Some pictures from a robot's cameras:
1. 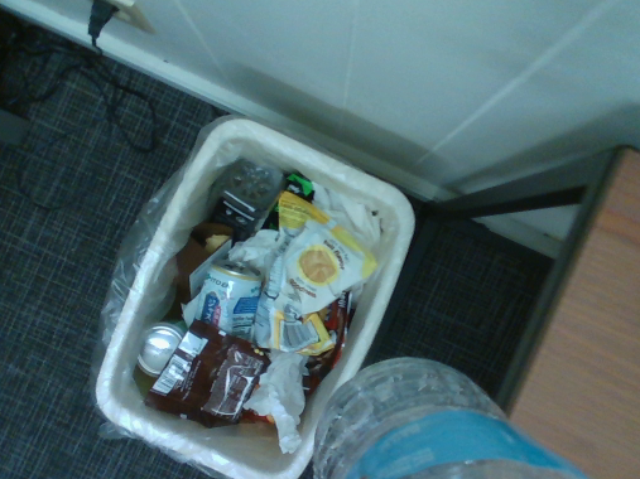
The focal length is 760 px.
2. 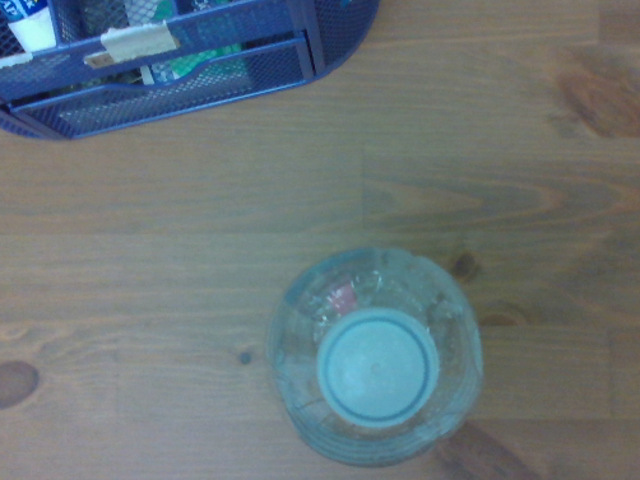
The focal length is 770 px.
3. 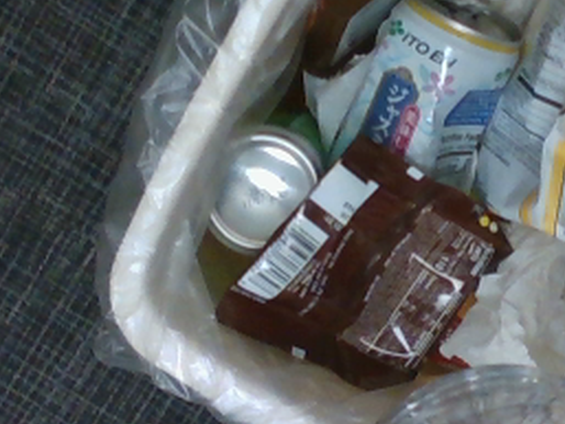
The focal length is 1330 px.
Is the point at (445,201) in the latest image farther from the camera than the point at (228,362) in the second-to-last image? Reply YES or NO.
YES
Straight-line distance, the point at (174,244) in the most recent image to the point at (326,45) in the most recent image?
118 mm
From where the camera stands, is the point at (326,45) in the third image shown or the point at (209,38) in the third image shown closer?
the point at (209,38) in the third image shown
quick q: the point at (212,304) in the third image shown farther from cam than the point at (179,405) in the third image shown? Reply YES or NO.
NO
